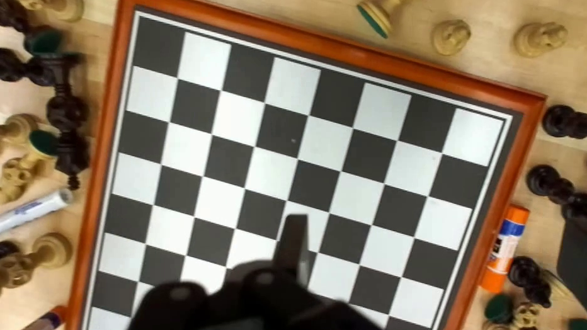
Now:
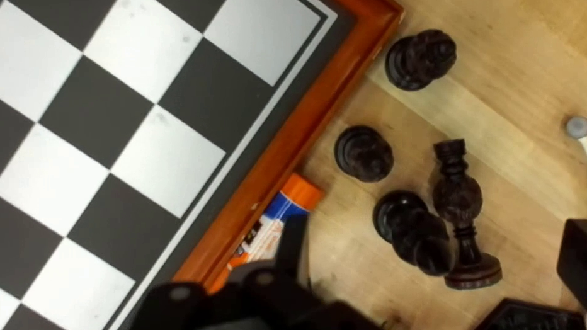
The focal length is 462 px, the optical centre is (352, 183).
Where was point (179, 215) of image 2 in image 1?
[457, 249]
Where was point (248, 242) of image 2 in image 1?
[496, 251]
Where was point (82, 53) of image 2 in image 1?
[384, 183]
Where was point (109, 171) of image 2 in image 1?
[414, 237]
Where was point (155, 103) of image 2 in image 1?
[427, 196]
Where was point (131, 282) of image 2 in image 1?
[441, 290]
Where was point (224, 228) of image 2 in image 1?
[481, 248]
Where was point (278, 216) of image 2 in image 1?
[509, 233]
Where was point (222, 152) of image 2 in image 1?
[470, 209]
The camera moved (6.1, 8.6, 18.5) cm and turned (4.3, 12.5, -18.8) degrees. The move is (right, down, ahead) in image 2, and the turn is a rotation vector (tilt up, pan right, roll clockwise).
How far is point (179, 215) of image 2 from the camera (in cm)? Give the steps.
Same point in image 1: (457, 249)
Lens distortion: small
With the camera's turn undone = (457, 249) rotated by (-4.3, -12.5, 18.8) degrees = (325, 297)
Parallax in x = 325 − 179 = 146 px
Pixels from centre = 325 − 352 = -27 px
Depth = (focal length × move right − pixels from centre × move ahead) / parallax = (462 × 6.1 − (-27) × 18.5) / 146 = (2818.2 − (-499.5)) / 146 = 3317.7 / 146 = 22.7 cm
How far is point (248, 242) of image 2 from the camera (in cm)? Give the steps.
Same point in image 1: (496, 251)
Lens distortion: small
With the camera's turn undone = (496, 251) rotated by (-4.3, -12.5, 18.8) degrees = (360, 309)
Parallax in x = 360 − 248 = 112 px
Pixels from centre = 360 − 352 = 8 px
Depth = (focal length × move right − pixels from centre × move ahead) / parallax = (462 × 6.1 − 8 × 18.5) / 112 = (2818.2 − 148) / 112 = 2670.2 / 112 = 23.8 cm
